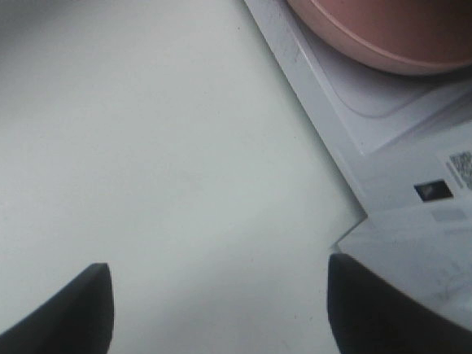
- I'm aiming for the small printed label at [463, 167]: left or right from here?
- The small printed label at [463, 167]? right.
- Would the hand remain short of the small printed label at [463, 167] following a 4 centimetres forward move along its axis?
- Yes
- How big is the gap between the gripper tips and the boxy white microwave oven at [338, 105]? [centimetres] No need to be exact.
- About 18 centimetres straight-line.
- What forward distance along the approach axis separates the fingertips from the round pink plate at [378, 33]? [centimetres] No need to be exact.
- The round pink plate at [378, 33] is 18 centimetres ahead.
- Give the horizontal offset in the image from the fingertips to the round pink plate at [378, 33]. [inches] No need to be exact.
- Looks like 4 inches right.
